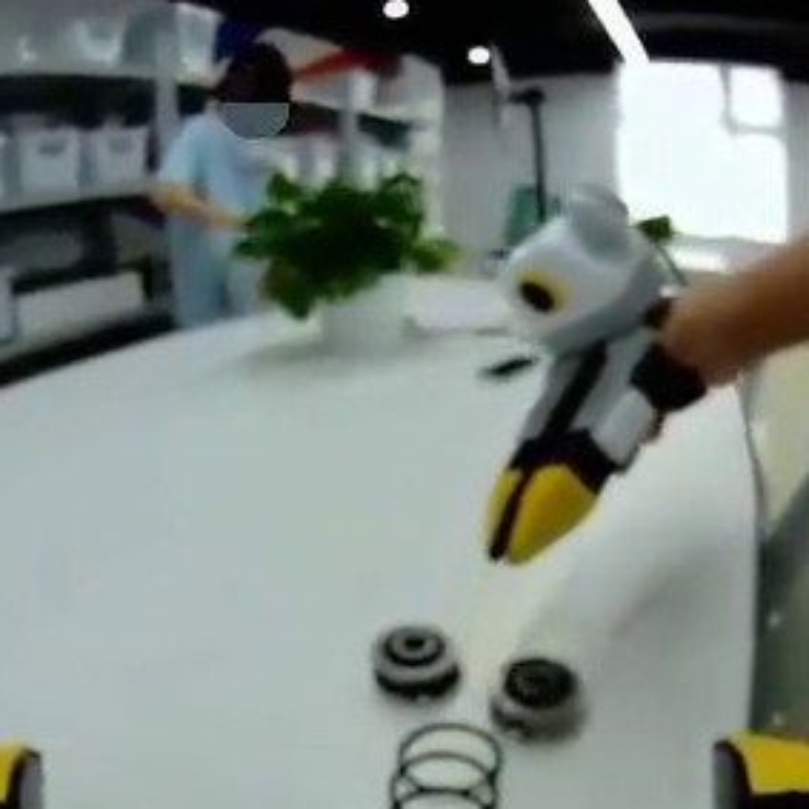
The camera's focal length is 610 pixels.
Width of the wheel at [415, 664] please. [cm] 4.0 centimeters
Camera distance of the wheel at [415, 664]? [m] 0.271 meters
